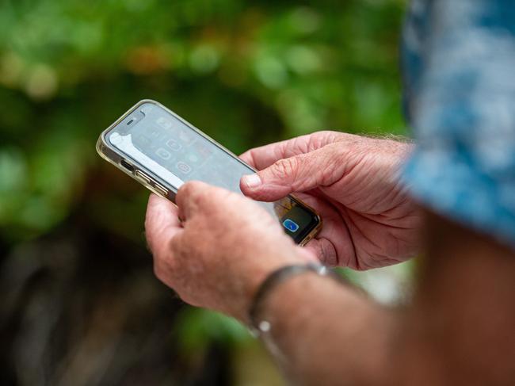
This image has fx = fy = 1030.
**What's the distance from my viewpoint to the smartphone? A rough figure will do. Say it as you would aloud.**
six hundred twelve millimetres

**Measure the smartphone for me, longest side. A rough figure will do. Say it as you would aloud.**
one hundred thirty-eight millimetres

